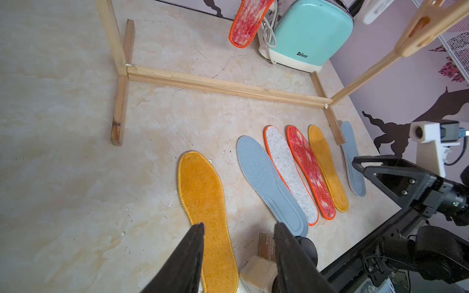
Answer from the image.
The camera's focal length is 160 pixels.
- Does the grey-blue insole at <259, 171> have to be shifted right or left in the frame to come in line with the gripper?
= left
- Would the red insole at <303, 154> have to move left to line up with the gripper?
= yes
